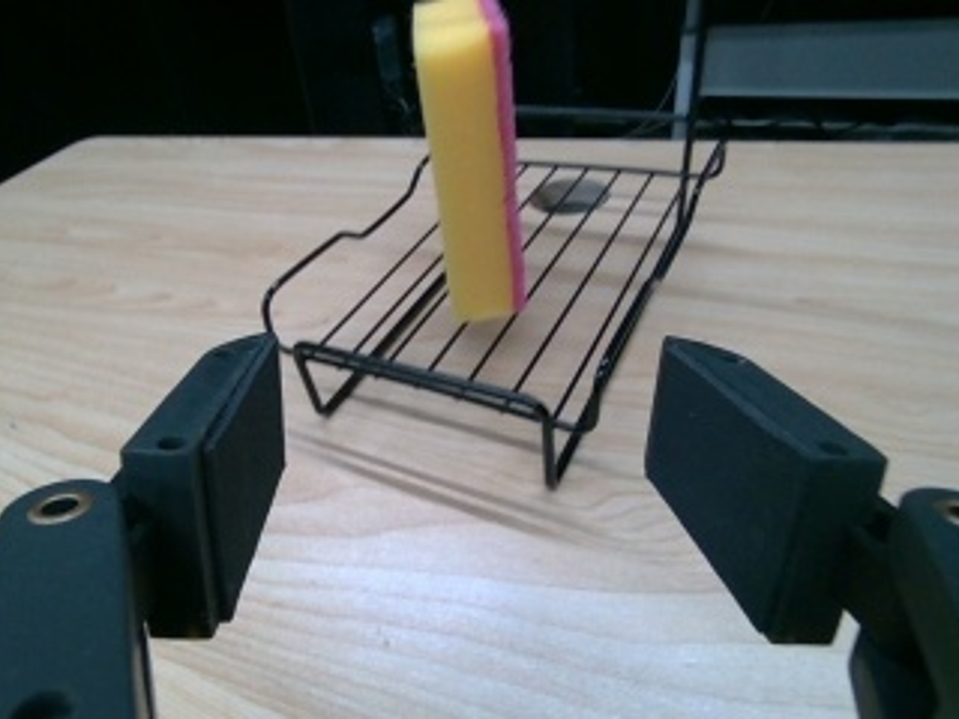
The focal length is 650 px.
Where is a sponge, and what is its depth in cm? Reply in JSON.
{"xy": [486, 127], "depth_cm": 21.5}
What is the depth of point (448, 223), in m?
0.237
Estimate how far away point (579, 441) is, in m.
0.255
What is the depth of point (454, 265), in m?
0.247
